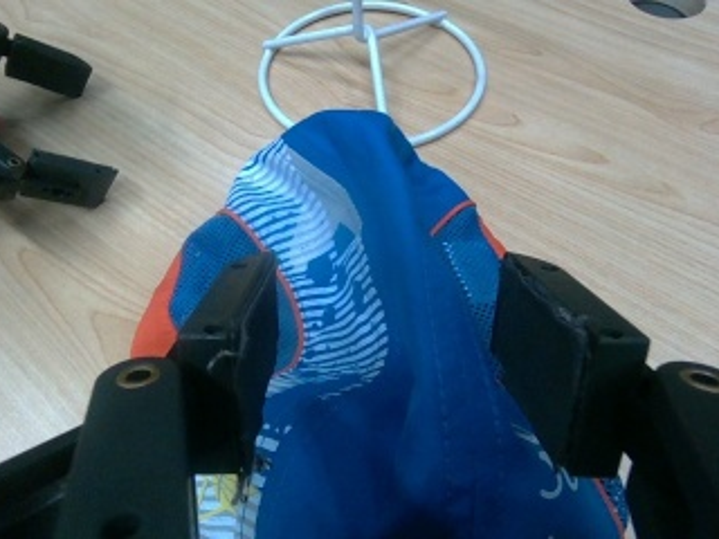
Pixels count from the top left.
Query: Depth estimate for the point at (308, 167), please.
A) 83 cm B) 39 cm C) 8 cm D) 18 cm
Result: D) 18 cm
Query: What's the depth of the point at (50, 241) in this frame?
A) 81 cm B) 44 cm C) 149 cm D) 24 cm
Result: D) 24 cm
Query: Checking: how far is the point at (165, 315) from my camera right now?
A) 12 cm B) 18 cm
Result: B) 18 cm
Query: Compute the depth of the point at (576, 297) in camera coordinates.
A) 5 cm B) 8 cm
Result: B) 8 cm
Query: Between the point at (711, 142) and the point at (311, 376), which is further from where the shot was taken?
A) the point at (311, 376) B) the point at (711, 142)
Result: B) the point at (711, 142)
Query: How far is the point at (441, 232) from me, looking through this camera?
A) 11 cm B) 6 cm C) 19 cm D) 3 cm
Result: C) 19 cm
Query: What is the true 3D distance from the point at (50, 241) to the point at (711, 142)?
A) 35 cm B) 69 cm C) 133 cm
Result: A) 35 cm
Query: how far is the point at (576, 297) from the point at (441, 232) in real life
A) 4 cm B) 6 cm C) 11 cm
Result: C) 11 cm
